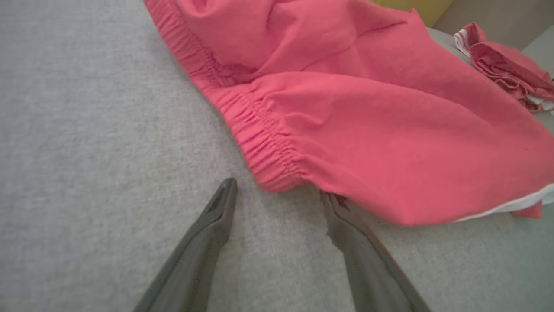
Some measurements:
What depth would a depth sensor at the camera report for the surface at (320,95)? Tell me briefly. The surface at (320,95) sits about 104 millimetres away.
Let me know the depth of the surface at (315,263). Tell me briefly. Somewhere near 97 millimetres.
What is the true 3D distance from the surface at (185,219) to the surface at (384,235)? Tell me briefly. roughly 102 millimetres
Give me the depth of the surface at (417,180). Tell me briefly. Approximately 115 millimetres.
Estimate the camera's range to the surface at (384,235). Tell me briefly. Looks like 115 millimetres.
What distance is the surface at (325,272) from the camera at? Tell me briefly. Somewhere near 97 millimetres.
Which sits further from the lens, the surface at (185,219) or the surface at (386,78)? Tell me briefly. The surface at (386,78) is further away.
